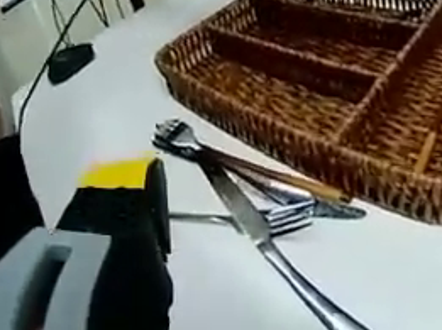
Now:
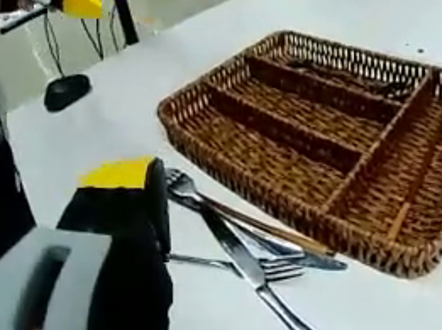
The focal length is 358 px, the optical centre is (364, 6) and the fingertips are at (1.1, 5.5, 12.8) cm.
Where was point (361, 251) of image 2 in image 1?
[381, 192]
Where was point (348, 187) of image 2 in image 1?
[362, 115]
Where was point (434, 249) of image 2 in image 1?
out of view
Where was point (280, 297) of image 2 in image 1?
[287, 256]
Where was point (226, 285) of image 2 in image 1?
[226, 242]
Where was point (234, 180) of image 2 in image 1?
[236, 122]
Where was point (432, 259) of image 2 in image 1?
out of view
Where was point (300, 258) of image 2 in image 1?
[310, 205]
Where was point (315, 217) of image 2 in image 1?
[324, 150]
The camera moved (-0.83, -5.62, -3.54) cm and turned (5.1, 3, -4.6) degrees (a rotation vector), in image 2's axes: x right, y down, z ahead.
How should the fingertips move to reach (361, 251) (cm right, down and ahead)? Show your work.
Match in image 1: (381, 192)
Lens distortion: too large to triangulate
Depth by eye ≈ 24.5 cm
Right of the camera ≈ -0.2 cm
Down from the camera ≈ 20.2 cm
Offset = (right, down, depth) − fingertips = (-0.2, 20.2, 24.5) − (1.1, 5.5, 12.8) = (-1.3, 14.7, 11.7) cm
Between the fingers? no
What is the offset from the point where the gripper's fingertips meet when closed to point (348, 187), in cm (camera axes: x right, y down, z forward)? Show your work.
Match in image 1: (362, 115)
Lens distortion: too large to triangulate
Depth by eye ≈ 28.9 cm
Right of the camera ≈ -1.4 cm
Down from the camera ≈ 16.0 cm
Offset = (right, down, depth) − fingertips = (-1.4, 16.0, 28.9) − (1.1, 5.5, 12.8) = (-2.5, 10.5, 16.1) cm
Between the fingers? no
